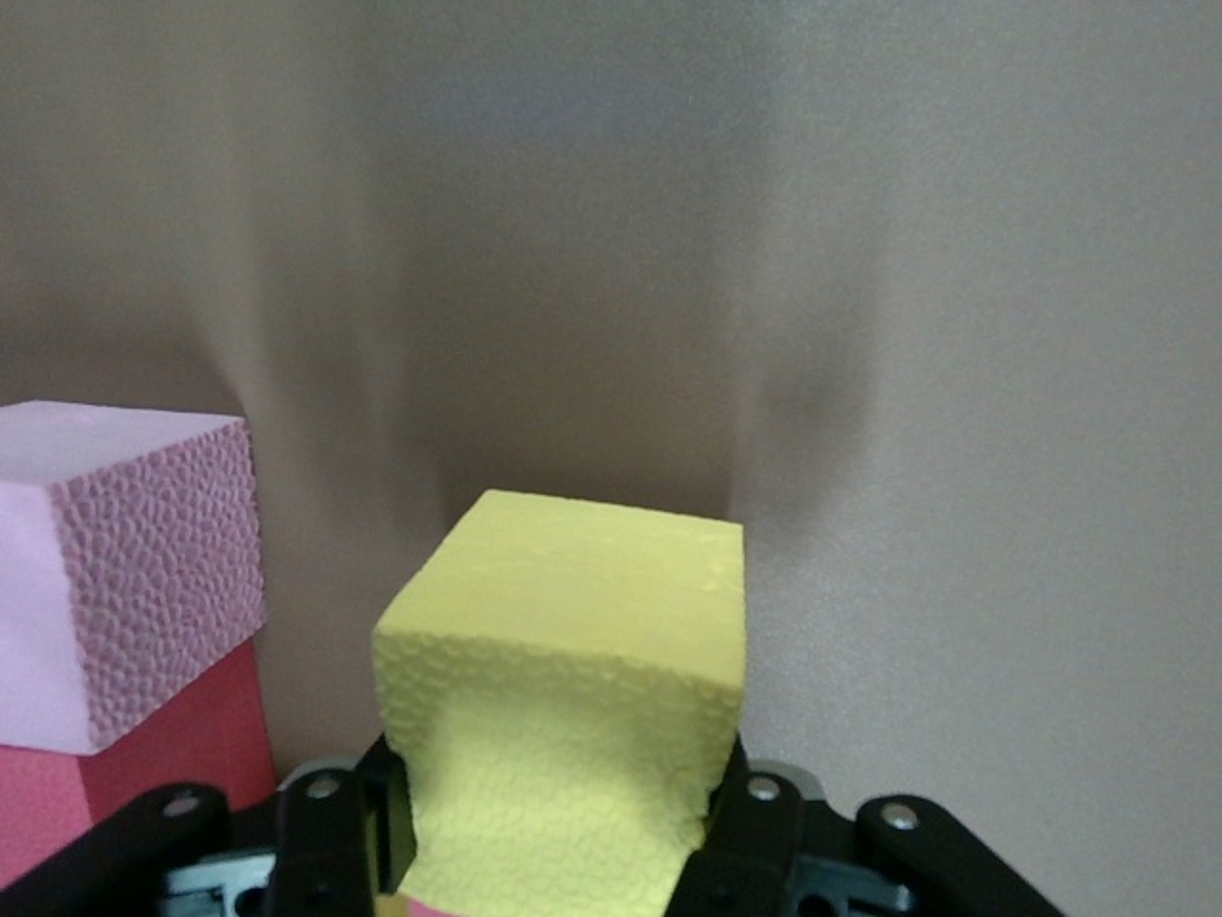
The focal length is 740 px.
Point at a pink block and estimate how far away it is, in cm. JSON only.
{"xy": [128, 524], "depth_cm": 15.5}
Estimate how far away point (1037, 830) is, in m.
0.192
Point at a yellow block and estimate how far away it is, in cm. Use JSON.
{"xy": [558, 658], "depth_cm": 10.9}
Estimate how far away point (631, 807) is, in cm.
11.8
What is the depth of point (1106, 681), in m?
0.178
